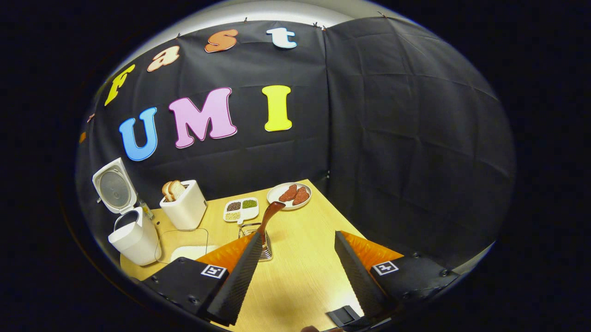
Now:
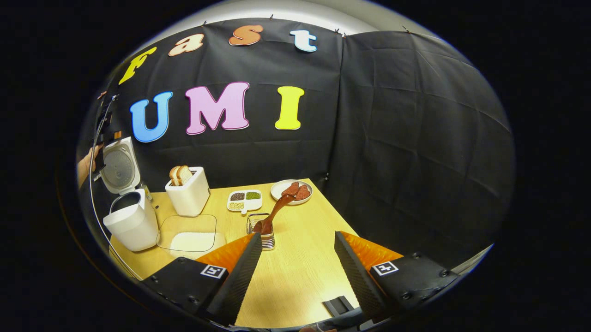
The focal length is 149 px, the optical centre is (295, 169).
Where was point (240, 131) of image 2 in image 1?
[230, 138]
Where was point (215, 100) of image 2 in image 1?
[199, 110]
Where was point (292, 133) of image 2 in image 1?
[284, 133]
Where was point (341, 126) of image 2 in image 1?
[335, 120]
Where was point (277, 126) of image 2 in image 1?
[267, 128]
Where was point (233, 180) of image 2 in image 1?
[230, 189]
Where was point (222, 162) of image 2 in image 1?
[216, 172]
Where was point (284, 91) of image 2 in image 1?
[269, 92]
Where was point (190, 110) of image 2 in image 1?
[176, 124]
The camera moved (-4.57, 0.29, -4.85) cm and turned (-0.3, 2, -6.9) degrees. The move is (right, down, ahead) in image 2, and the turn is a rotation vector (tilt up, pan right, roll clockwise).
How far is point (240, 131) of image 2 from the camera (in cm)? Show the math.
Match in image 1: (230, 138)
Lens distortion: too large to triangulate
Depth by eye ≈ 75.2 cm
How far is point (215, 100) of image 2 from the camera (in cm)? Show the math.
Match in image 1: (199, 110)
Lens distortion: too large to triangulate
Depth by eye ≈ 62.4 cm
